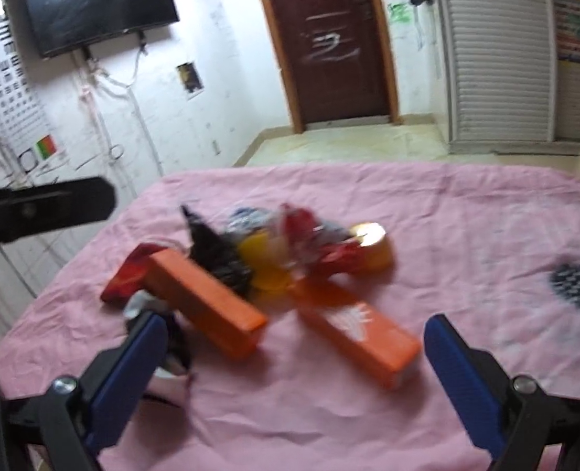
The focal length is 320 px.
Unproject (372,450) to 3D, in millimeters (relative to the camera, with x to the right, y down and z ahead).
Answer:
(40, 106, 130)

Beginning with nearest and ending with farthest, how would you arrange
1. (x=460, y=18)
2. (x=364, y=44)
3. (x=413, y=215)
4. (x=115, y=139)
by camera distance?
(x=413, y=215)
(x=115, y=139)
(x=460, y=18)
(x=364, y=44)

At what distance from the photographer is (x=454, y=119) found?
171.5cm

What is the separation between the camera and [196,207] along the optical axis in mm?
370

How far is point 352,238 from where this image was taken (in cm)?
20.4

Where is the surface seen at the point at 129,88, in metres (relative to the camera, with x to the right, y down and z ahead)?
(-0.754, -0.684, 1.263)

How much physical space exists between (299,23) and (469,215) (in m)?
2.522

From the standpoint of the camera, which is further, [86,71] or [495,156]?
[495,156]

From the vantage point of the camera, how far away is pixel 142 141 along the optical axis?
54.21 inches

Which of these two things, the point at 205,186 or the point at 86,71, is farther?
the point at 86,71

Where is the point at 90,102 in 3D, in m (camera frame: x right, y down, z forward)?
(-0.818, -0.539, 1.055)

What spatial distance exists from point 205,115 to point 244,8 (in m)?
1.057

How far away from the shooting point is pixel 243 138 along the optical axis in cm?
241.3

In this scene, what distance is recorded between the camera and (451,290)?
197mm

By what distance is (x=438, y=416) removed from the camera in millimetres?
135

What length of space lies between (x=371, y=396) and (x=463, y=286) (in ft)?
0.328

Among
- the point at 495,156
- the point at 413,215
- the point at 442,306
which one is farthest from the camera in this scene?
the point at 495,156

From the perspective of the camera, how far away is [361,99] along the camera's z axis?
8.002ft

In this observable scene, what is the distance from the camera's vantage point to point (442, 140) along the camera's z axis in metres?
2.018

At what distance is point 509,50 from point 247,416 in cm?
210.9

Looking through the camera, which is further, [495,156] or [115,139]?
[495,156]

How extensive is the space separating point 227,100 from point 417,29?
151.0cm

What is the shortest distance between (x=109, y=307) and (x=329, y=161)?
6.566 ft
